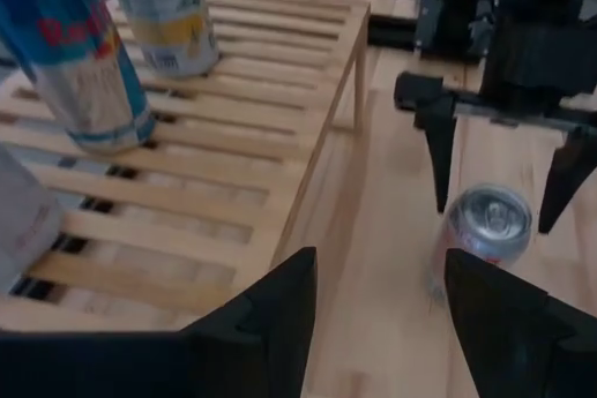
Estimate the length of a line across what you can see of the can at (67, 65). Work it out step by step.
True size: about 5.3 cm
Edge pixels: (33, 87), (117, 34)
Size in pixels = sqrt((117 - 33)^2 + (87 - 34)^2) = 99 px
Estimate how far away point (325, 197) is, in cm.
44.0
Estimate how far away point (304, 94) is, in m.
0.289
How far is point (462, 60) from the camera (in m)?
0.620
